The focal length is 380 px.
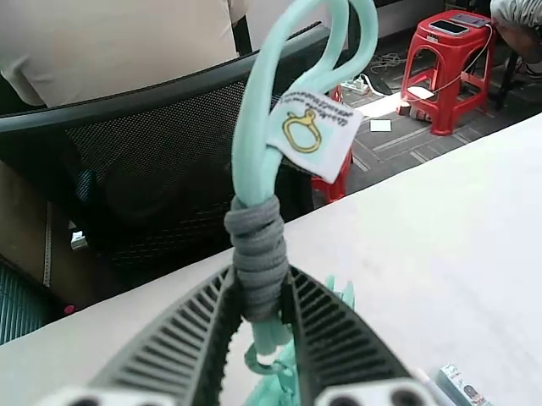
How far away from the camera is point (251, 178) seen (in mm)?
114

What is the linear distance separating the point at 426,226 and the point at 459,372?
20.5 cm

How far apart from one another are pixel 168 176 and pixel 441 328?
0.475m

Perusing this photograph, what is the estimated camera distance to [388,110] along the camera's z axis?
2.230 meters

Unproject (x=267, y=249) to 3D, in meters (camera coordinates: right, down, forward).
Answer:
(-0.001, 0.014, 0.117)

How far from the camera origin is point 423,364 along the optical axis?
39.7 centimetres

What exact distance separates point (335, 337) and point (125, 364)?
49mm

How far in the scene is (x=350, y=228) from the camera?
54.9 centimetres

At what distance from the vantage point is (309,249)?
535 mm

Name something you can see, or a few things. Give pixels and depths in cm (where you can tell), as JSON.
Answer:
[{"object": "red stool", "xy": [453, 59], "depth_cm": 178.9}, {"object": "black mesh chair", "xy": [128, 161]}]

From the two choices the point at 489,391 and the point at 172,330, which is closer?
the point at 172,330

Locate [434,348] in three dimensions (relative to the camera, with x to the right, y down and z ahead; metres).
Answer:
(0.172, 0.152, 0.407)

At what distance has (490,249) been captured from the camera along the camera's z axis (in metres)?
0.482

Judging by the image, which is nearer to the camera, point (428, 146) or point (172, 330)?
point (172, 330)

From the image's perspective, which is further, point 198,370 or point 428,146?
point 428,146

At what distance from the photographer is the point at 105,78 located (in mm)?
625

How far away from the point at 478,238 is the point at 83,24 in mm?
639

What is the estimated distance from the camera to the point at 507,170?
0.577 metres
